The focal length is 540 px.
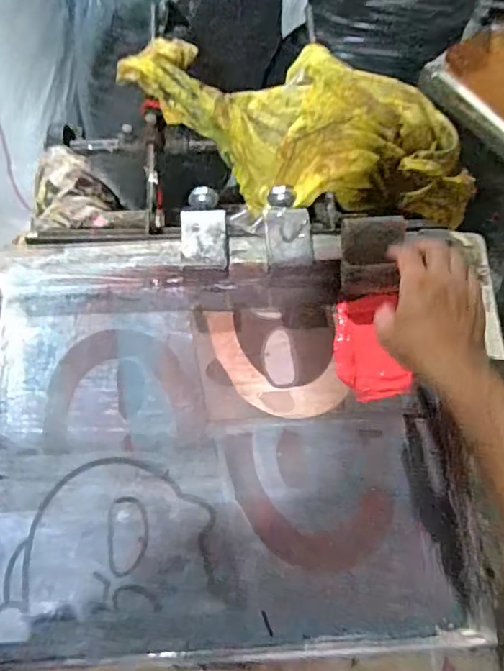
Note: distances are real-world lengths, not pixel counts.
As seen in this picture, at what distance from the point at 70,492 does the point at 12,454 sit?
0.076 metres

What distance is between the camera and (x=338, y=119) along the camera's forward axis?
0.672m

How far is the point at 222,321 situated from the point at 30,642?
1.243 ft

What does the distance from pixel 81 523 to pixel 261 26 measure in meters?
0.935

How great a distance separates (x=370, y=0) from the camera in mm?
1057

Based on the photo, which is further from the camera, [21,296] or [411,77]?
[411,77]

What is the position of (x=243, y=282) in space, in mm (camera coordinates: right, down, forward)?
(-11, -64, 665)

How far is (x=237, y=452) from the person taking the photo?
583mm

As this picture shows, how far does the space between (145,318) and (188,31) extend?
68.2 cm

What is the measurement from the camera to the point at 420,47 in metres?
1.145

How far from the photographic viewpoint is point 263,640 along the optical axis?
0.509 m

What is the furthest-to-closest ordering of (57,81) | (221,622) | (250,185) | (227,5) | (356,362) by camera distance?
(57,81)
(227,5)
(250,185)
(356,362)
(221,622)

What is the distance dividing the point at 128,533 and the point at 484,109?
94.3 centimetres

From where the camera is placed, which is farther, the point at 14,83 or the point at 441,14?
the point at 14,83

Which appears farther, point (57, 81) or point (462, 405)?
point (57, 81)

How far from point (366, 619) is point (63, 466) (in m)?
0.344

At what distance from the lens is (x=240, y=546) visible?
0.548 m

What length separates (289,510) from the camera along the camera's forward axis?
55.9 centimetres

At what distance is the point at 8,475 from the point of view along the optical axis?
56.9 cm

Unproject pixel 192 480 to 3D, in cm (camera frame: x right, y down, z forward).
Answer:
(-6.3, 15.4, 57.2)

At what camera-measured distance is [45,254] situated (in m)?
0.644

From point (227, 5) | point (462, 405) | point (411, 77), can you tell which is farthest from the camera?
point (411, 77)

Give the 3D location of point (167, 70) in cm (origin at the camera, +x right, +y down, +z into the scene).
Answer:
(-10.5, -32.9, 68.8)
